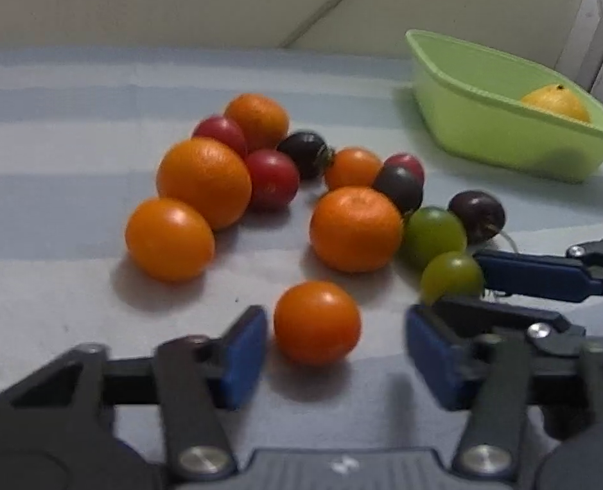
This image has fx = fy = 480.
(1) What's the length of the vector from the basket seen at [494, 137] to pixel [302, 303]?
Solution: 8.4 inches.
(2) Is the basket seen at [494, 137] out past 4.7 inches from the camera? True or false?
Solution: True.
(3) i need the depth for the small orange seen at [316, 323]
Solution: 5.9 inches.
